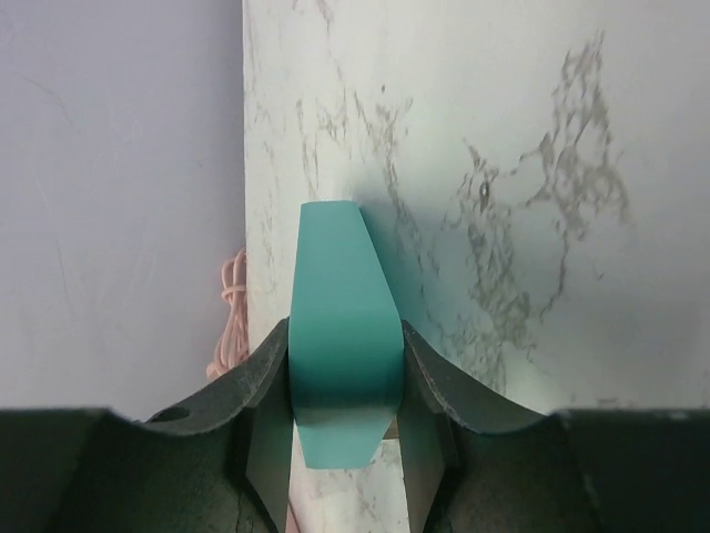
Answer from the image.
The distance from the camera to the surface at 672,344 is 101 millimeters.
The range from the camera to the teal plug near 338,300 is 127 millimeters.
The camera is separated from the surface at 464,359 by 171 millimeters.
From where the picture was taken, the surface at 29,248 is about 485 millimeters away.
